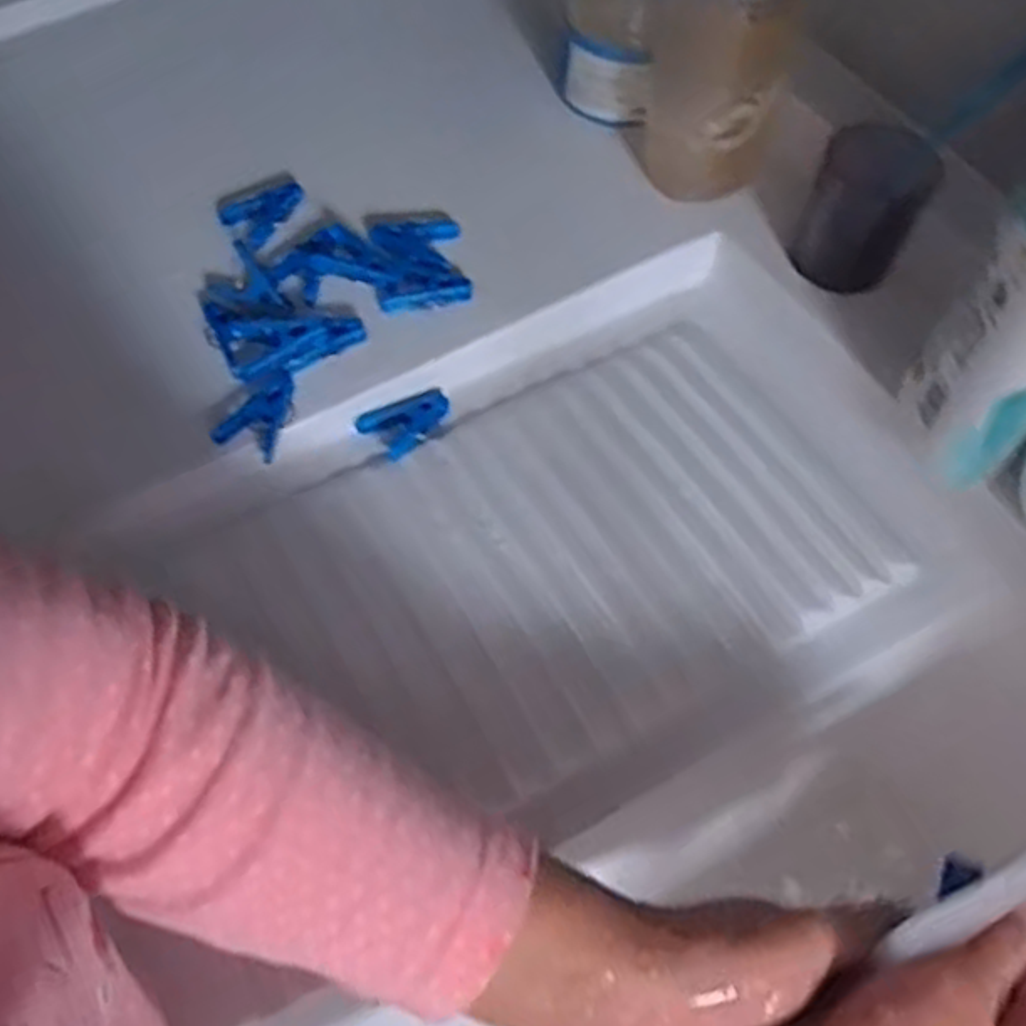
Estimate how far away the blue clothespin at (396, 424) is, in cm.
61.4
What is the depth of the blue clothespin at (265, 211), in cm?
69.2
